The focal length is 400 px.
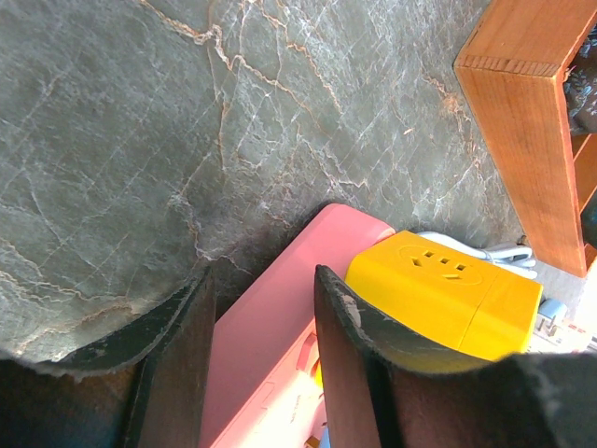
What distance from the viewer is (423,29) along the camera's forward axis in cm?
18.7

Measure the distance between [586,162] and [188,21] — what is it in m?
0.323

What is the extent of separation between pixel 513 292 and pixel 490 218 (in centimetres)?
20.1

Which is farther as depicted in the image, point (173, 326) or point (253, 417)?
point (253, 417)

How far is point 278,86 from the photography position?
14.5 centimetres

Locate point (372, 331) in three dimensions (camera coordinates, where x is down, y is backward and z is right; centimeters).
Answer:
(2.3, -8.9, 1.6)

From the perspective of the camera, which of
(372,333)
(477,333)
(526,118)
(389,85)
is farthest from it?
(526,118)

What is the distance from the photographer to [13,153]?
0.321 ft

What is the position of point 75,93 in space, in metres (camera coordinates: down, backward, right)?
(-0.035, -0.102, -0.059)

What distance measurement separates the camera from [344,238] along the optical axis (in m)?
0.172

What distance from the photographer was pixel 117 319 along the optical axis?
0.137 metres

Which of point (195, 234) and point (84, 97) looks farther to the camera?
point (195, 234)

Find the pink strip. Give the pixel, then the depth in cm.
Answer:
(277, 317), 14.6 cm

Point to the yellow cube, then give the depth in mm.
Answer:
(445,294), 142 mm

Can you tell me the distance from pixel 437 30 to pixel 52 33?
0.166 metres

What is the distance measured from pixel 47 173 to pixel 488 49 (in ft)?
0.663

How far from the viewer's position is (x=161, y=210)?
13.3cm

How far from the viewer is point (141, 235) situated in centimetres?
13.1

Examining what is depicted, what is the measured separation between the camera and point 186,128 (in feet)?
0.418
